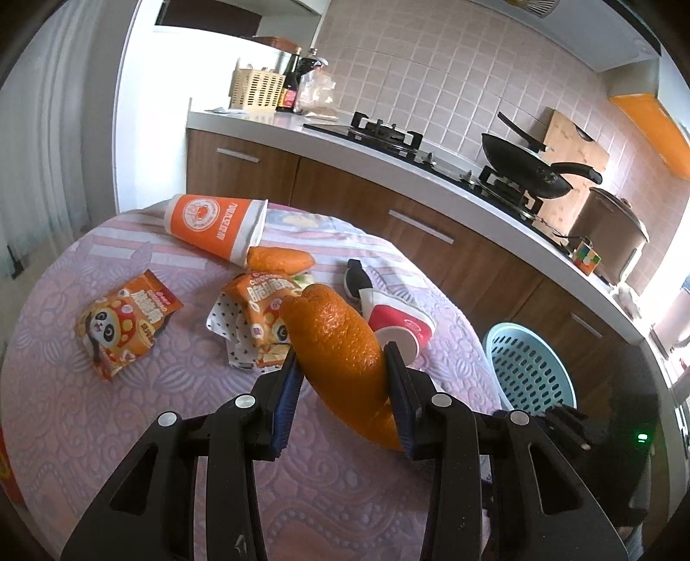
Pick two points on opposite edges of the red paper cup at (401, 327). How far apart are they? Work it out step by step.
Physical size ≈ 8.8 cm
Edge pixels: (358, 296), (426, 345)
Size in pixels = √((426 - 358)² + (345 - 296)²) = 84 px
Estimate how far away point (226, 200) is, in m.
0.277
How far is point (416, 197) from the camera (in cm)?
47.6
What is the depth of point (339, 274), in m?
0.337
